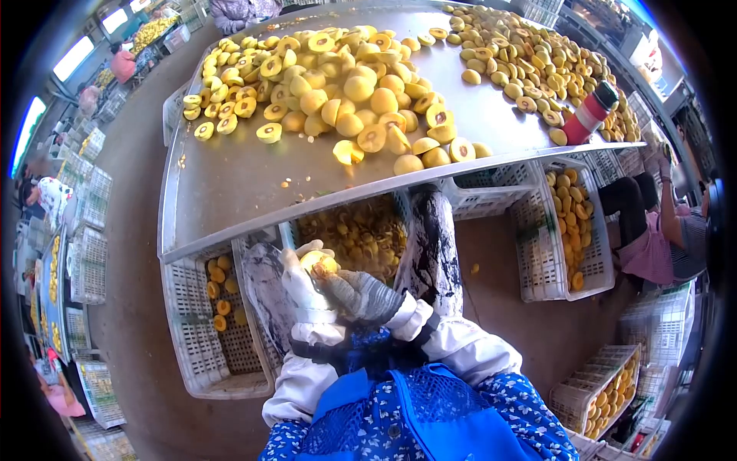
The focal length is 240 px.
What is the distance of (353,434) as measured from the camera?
0.172 m

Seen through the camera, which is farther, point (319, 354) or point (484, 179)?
point (484, 179)

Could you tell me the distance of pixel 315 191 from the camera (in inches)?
18.38

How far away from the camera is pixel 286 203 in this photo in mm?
462

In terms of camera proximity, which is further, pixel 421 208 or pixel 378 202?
pixel 378 202

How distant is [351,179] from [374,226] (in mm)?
241

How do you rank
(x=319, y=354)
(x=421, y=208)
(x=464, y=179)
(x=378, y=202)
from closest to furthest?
(x=319, y=354) → (x=421, y=208) → (x=378, y=202) → (x=464, y=179)

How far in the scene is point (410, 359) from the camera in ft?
1.116

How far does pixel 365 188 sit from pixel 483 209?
1.847 ft

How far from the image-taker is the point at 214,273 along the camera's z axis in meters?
0.803

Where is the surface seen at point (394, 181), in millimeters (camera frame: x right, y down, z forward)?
(50, -103, 414)

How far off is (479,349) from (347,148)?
17.42 inches

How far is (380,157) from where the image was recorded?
51.8cm

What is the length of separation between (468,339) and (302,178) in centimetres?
43.6

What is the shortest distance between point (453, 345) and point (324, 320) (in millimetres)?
193

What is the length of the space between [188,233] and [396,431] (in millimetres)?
583

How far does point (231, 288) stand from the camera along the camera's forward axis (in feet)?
2.584

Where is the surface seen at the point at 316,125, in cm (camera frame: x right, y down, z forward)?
(-11.4, -25.7, 48.5)

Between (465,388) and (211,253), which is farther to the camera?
(211,253)

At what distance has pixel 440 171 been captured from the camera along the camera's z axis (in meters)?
0.422

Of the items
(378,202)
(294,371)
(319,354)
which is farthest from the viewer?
(378,202)

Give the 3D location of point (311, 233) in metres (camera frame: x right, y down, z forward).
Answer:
(-0.171, -0.017, 0.729)

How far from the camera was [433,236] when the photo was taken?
1.411ft
